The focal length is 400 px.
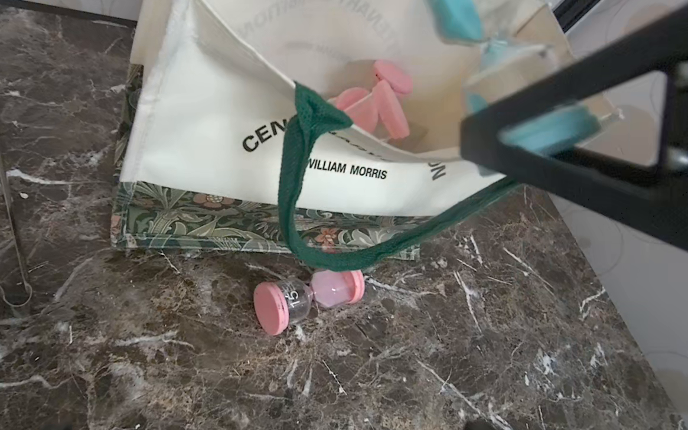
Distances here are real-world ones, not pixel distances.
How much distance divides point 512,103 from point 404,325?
0.317 metres

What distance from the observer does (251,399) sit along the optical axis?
313 mm

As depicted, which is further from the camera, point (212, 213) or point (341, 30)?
point (341, 30)

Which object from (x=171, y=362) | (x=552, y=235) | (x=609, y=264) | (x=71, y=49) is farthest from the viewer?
(x=609, y=264)

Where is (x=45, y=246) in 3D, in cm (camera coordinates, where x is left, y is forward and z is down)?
(23.7, 27.6, 2.3)

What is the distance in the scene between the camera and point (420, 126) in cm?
46.8

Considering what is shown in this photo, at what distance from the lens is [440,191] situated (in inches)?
15.00

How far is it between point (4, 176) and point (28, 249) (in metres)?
0.065

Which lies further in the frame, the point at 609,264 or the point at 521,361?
the point at 609,264

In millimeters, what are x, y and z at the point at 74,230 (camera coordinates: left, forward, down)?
(223, 294, 12)

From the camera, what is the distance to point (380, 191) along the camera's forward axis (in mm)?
353

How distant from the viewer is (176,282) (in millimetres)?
323

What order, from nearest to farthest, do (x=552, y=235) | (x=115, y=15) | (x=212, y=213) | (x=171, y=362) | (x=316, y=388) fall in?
(x=171, y=362) < (x=212, y=213) < (x=316, y=388) < (x=115, y=15) < (x=552, y=235)

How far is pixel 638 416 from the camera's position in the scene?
568 millimetres

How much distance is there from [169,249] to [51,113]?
0.550 ft

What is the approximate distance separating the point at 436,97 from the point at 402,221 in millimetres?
129

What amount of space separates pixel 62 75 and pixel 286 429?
0.378 metres

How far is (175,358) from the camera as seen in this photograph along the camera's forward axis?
29.4 centimetres

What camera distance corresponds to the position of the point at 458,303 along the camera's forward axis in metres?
0.497

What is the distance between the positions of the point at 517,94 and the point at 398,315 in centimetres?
31.7

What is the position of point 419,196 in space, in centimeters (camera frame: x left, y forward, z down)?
(-6.3, 37.6, -1.5)

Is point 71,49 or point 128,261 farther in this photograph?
point 71,49

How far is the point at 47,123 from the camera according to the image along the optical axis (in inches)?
12.69
